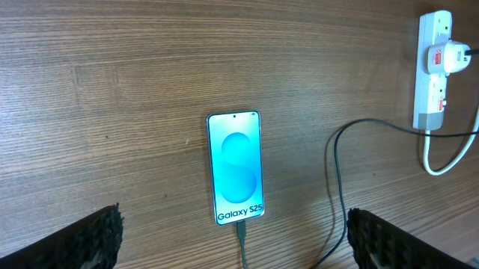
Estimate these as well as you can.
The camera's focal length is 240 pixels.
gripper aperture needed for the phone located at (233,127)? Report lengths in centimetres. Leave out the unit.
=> 6.8
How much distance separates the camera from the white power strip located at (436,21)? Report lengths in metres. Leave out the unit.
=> 0.411
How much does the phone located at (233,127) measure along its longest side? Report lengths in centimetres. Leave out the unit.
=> 14.3
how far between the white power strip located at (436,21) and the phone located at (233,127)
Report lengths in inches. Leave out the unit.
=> 16.0
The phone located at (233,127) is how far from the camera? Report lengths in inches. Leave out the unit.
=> 12.0
